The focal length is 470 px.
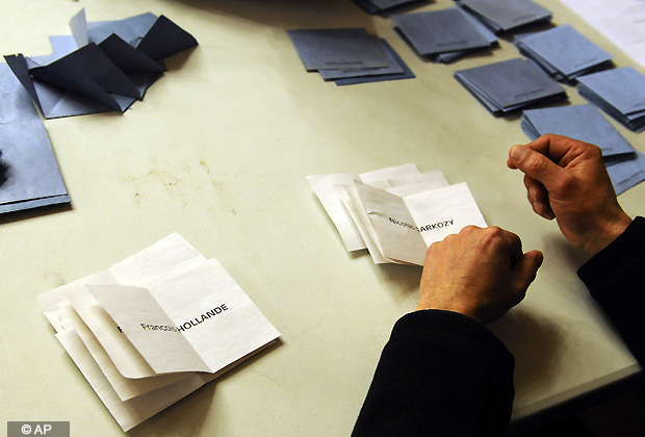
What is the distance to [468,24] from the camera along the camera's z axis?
1333 millimetres

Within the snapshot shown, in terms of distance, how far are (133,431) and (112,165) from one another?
0.47m

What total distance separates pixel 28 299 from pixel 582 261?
0.89 m

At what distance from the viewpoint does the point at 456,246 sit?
0.70m

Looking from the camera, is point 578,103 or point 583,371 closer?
point 583,371

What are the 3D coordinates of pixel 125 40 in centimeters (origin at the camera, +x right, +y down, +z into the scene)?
(-43, -39, 102)

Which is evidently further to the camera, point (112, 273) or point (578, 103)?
point (578, 103)

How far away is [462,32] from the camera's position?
130 centimetres

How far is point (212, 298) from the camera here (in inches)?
26.2

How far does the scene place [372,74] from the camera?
115 centimetres

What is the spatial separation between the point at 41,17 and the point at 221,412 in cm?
103

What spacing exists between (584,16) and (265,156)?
4.04 feet

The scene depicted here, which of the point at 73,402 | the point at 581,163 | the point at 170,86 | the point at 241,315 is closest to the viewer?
the point at 73,402

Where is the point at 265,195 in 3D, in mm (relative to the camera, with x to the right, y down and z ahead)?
(-101, -42, 834)

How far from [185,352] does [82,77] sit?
0.60 m

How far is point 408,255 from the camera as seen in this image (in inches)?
29.0

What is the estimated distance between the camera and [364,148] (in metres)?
0.96

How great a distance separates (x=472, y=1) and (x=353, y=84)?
59cm

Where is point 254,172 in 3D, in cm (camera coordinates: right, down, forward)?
(-13, -9, 87)

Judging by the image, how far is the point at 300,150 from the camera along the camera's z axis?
93cm

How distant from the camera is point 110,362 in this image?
0.56m

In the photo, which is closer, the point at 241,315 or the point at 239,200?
the point at 241,315

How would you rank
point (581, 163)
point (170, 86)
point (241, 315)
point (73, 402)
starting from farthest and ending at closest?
point (170, 86), point (581, 163), point (241, 315), point (73, 402)
